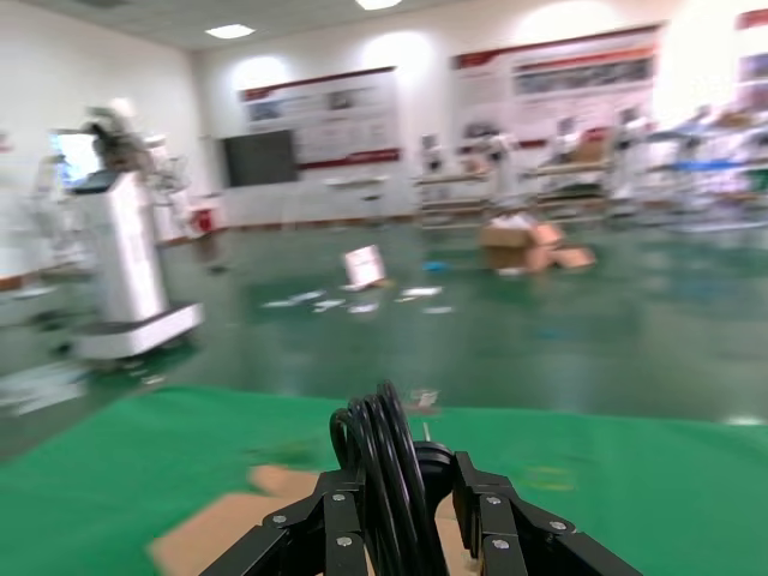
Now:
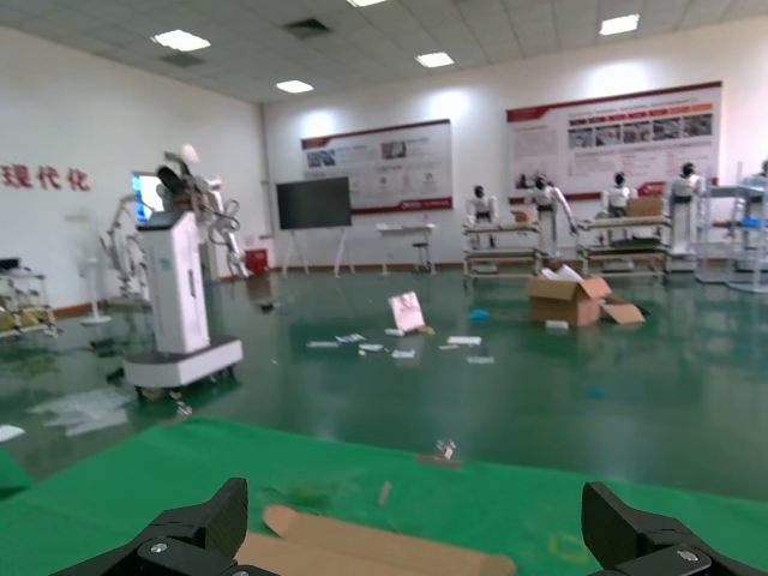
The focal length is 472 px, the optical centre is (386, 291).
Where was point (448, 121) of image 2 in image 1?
[393, 69]
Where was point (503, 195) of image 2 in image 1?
[451, 144]
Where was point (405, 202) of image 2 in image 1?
[353, 154]
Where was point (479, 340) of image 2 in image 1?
[435, 290]
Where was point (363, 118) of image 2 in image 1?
[305, 66]
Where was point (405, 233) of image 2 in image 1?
[355, 187]
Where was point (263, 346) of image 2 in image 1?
[218, 309]
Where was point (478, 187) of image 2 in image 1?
[426, 137]
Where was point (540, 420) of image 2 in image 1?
[498, 364]
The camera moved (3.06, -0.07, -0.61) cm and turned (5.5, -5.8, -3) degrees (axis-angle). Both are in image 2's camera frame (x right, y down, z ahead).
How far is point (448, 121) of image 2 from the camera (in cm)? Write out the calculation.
In image 1: (393, 69)
Lens distortion: small
Without the rotation = (393, 69) rotated by (-5.5, 5.8, 3) degrees = (450, 123)
Disparity in x = 450 - 448 = 2 px, too small to triangulate
Depth ~ 692.8 cm
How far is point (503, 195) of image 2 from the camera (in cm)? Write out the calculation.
In image 1: (451, 144)
Lens distortion: small
Without the rotation = (451, 144) rotated by (-5.5, 5.8, 3) degrees = (505, 195)
Disparity in x = 505 - 503 = 2 px, too small to triangulate
Depth ~ 686.5 cm
